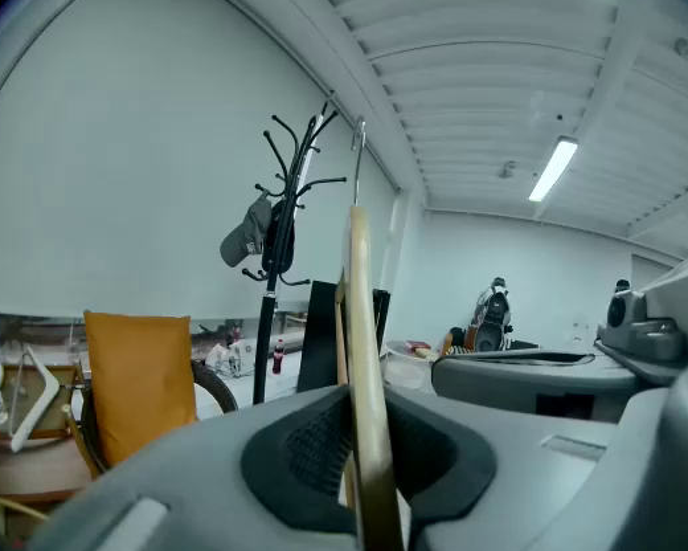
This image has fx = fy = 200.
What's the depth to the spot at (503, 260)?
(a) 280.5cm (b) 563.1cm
a
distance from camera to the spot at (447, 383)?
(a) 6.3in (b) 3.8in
b
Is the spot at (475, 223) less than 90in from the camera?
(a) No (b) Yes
a
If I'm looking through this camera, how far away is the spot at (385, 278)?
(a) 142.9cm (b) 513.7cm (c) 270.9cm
c
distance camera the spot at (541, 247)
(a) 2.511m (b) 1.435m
a
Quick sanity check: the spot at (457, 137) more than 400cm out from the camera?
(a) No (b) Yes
a
